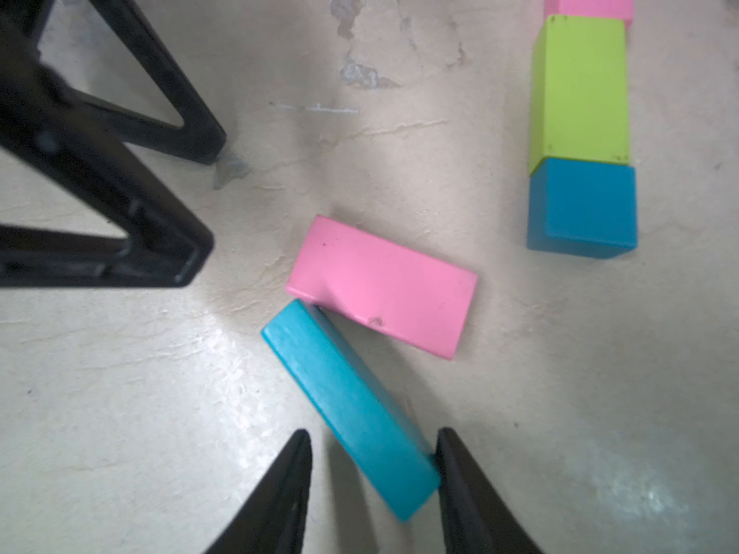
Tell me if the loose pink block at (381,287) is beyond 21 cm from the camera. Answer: Nope.
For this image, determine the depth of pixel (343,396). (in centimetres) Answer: 9.0 cm.
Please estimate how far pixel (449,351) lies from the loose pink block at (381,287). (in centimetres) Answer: 2.9 cm.
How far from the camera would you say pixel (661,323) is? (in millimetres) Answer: 111 mm.
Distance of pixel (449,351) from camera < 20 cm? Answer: Yep.
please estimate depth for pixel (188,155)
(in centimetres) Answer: 12.9 cm.
